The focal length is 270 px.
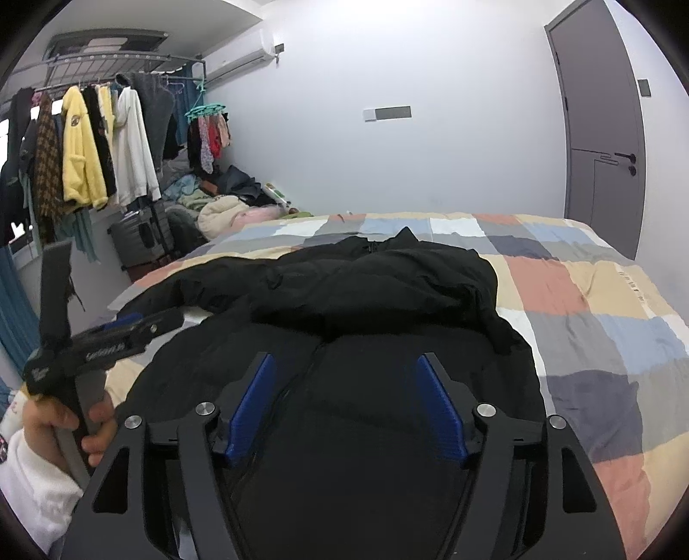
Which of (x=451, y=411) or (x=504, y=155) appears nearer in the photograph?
(x=451, y=411)

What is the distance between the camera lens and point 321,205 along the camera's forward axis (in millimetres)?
2110

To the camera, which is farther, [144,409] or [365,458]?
[144,409]

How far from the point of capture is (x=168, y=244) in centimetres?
170.3

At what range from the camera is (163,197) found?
69.15 inches

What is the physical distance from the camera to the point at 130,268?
5.684 feet

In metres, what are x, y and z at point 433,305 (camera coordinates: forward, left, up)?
(0.362, -0.128, -0.023)

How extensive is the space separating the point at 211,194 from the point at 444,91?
199.8 centimetres

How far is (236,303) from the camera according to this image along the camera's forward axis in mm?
529

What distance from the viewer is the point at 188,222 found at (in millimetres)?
1801

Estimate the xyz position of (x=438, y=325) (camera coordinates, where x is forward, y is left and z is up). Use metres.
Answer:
(0.371, -0.138, -0.052)

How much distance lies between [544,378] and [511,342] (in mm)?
78

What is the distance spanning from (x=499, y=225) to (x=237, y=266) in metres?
0.85

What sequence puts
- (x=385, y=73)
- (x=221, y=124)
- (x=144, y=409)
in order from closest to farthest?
(x=144, y=409) → (x=385, y=73) → (x=221, y=124)

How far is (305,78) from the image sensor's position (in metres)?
1.58

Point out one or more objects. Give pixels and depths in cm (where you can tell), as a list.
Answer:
- suitcase (138, 237): 151.2 cm
- jacket (366, 293): 38.1 cm
- grey door (603, 129)
- bed cover (603, 323)

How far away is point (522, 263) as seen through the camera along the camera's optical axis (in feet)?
1.81

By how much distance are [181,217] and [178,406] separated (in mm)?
1977
